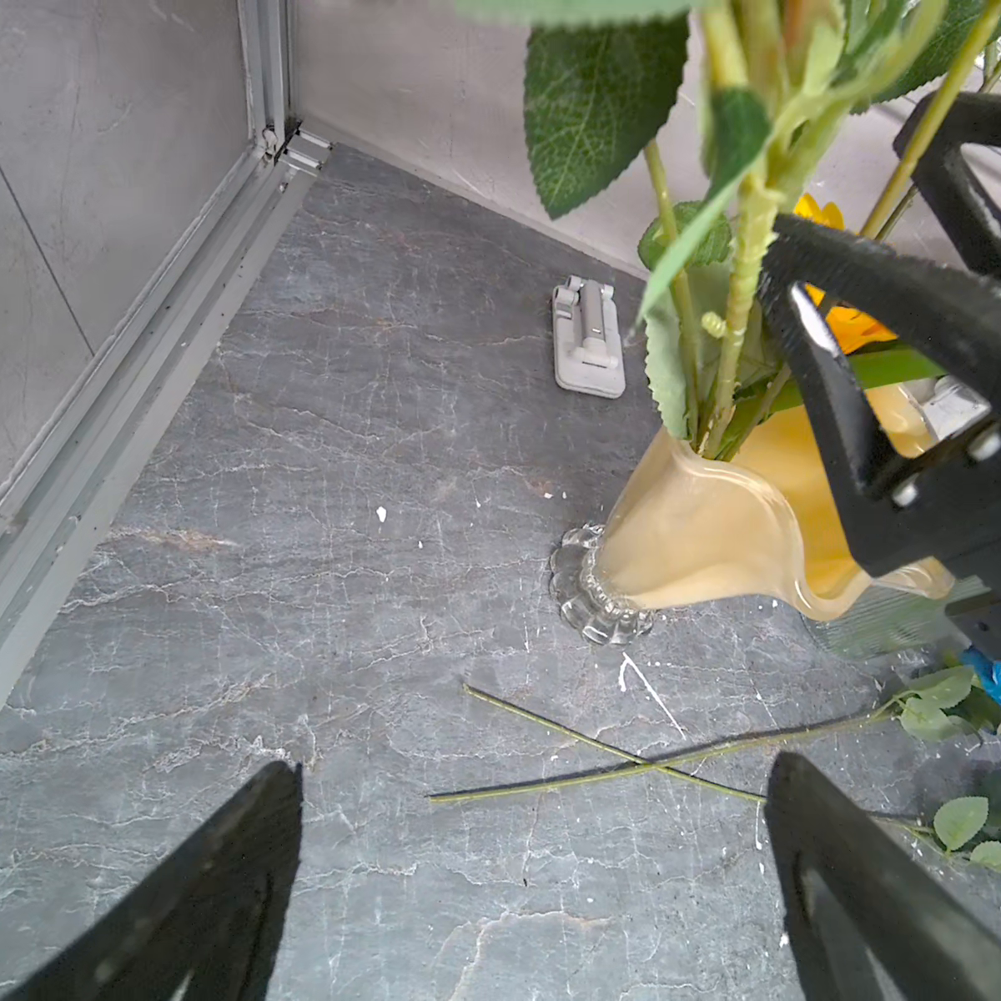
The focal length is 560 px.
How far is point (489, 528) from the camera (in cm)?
42.0
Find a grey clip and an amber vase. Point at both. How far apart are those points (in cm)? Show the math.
Grey clip: at (587, 337), depth ≈ 50.0 cm
Amber vase: at (704, 529), depth ≈ 24.7 cm
Gap across the image ≈ 14.1 cm
Depth gap = 50.0 − 24.7 = 25.3 cm
Total distance = √(gap across the image² + depth gap²) = √(14.1² + 25.3²) = 29.0 cm
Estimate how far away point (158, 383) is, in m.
0.389
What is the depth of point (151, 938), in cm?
6.1
